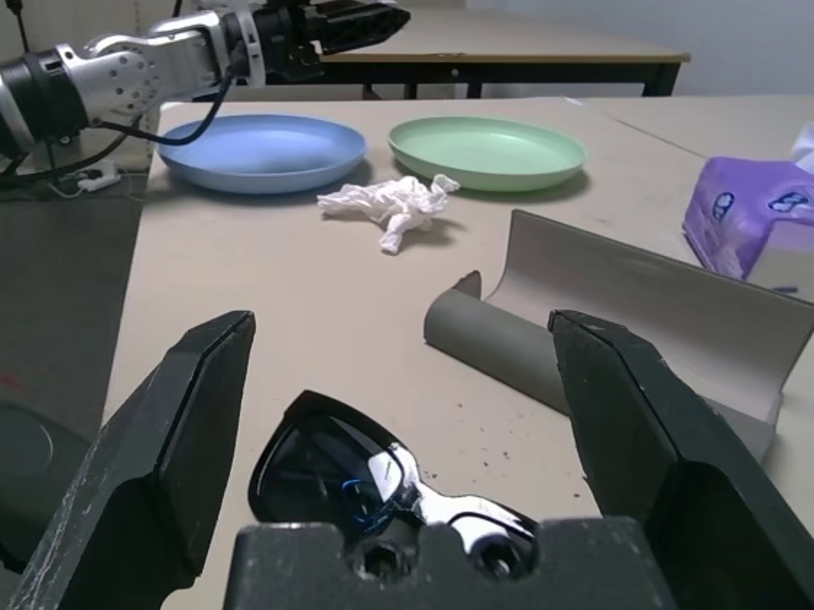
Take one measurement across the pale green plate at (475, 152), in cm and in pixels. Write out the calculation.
Real span ≈ 18.0 cm
Endpoints: (391, 145), (583, 163)
Span in the image = √((583 - 391)² + (163 - 145)²) = 193 px
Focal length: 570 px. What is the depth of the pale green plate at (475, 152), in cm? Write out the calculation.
Distance from the camera = focal length · real span / span in the image = 570 · 18.0 / 193 = 53.2 cm
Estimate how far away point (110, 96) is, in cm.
41.1
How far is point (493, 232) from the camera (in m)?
0.429
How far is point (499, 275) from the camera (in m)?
0.370
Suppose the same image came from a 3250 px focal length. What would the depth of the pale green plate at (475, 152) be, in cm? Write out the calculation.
Distance from the camera = focal length · real span / span in the image = 3250 · 18.0 / 193 = 303.1 cm
